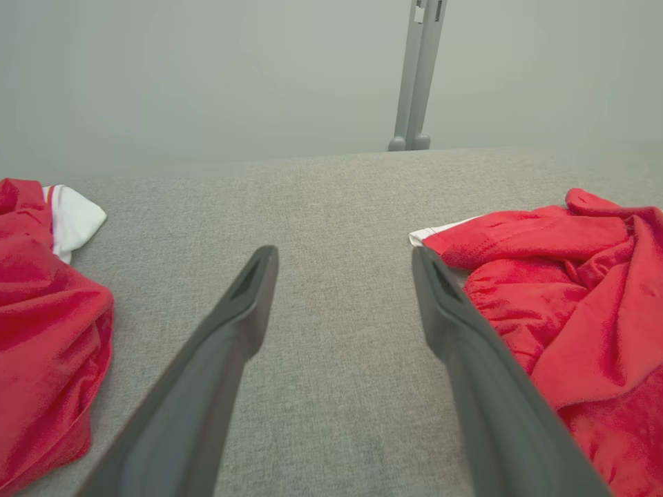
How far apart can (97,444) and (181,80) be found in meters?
0.562

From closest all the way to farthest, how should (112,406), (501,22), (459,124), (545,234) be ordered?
(112,406)
(545,234)
(501,22)
(459,124)

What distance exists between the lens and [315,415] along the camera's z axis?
17.4 cm

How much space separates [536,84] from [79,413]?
909 mm

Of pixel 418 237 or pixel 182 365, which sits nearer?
pixel 182 365

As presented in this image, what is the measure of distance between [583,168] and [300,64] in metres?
0.464

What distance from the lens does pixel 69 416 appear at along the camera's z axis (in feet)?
0.512

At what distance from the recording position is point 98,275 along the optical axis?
23.7 cm

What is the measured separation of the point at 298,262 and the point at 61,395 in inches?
5.89

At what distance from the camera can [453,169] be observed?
13.99 inches

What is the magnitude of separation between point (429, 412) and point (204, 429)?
0.477 ft

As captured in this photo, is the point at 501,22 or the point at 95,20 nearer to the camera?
the point at 95,20

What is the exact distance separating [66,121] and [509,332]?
70.1cm

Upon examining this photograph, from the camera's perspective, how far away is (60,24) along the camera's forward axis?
1.513 feet

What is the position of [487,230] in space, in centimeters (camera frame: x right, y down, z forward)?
(10.7, -1.2, 22.9)

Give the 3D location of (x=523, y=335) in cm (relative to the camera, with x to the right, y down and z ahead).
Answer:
(8.4, 3.8, 14.6)

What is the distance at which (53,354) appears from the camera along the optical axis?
0.156 m

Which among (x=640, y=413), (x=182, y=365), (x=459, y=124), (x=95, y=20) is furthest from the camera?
(x=459, y=124)

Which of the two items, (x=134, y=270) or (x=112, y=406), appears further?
(x=134, y=270)

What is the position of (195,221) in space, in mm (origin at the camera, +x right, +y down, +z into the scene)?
(-113, -23, 282)

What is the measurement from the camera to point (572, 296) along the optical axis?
0.183 meters

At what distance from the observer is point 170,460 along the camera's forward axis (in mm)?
56

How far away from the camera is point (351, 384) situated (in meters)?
0.185
